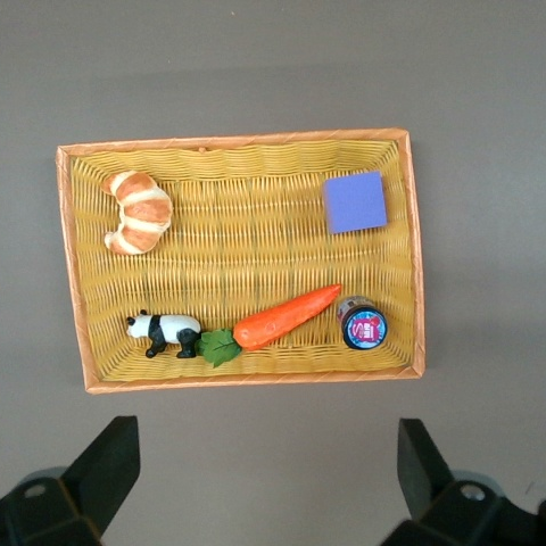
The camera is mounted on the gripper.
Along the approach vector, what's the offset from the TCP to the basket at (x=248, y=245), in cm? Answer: 39 centimetres.
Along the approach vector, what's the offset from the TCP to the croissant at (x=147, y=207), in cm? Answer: 34 centimetres.
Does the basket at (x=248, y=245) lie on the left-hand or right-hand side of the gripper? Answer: Left.
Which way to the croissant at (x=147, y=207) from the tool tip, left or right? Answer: Left.
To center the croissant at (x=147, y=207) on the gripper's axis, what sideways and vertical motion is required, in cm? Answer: 16 centimetres to the left; 11 centimetres up.
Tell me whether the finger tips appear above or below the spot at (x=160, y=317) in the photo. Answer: Below.
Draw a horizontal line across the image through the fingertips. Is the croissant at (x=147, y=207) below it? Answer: No.
